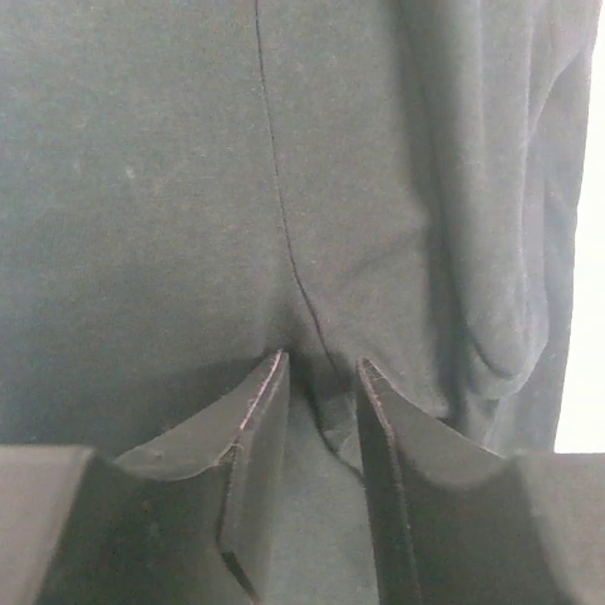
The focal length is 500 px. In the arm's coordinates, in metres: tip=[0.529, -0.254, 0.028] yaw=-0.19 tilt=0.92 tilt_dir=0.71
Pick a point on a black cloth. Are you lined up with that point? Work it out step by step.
Black cloth: pixel (187, 189)
Spot straight below the gripper: (310, 364)
Offset right in the picture ≈ -0.036 m
Offset up in the picture ≈ 0.052 m
Picture right, in the arm's axes = (cos(yaw), sin(yaw)) = (cos(-0.19), sin(-0.19)) = (0.982, -0.189)
Picture up, in the arm's axes = (-sin(yaw), cos(yaw)) = (0.189, 0.982)
Move = offset right × picture right + offset up × picture up = -0.036 × (0.982, -0.189) + 0.052 × (0.189, 0.982) = (-0.026, 0.058) m
New position = tip + move = (0.529, -0.254) + (-0.026, 0.058) = (0.503, -0.196) m
Distance to move = √((-0.026)² + 0.058²) = 0.064 m
Lined up (within 0.02 m)? 0.064 ≥ 0.02, so no
